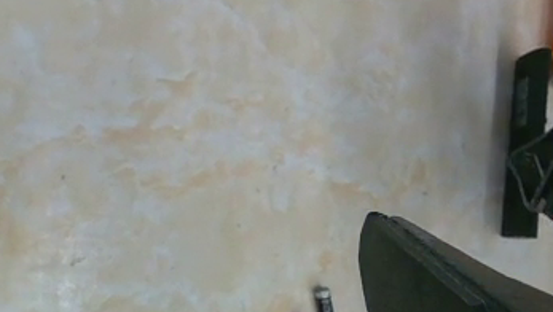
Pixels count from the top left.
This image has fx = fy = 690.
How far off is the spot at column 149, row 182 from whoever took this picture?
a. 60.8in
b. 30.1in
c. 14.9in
c. 14.9in
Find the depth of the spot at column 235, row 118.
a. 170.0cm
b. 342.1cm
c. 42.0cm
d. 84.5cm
c. 42.0cm
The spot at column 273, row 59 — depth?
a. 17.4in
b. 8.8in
a. 17.4in
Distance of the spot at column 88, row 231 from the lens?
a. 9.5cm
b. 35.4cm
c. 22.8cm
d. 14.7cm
b. 35.4cm
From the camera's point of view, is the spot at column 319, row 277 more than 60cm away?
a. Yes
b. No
b. No
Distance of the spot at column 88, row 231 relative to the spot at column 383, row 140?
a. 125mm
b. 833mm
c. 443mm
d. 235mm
d. 235mm
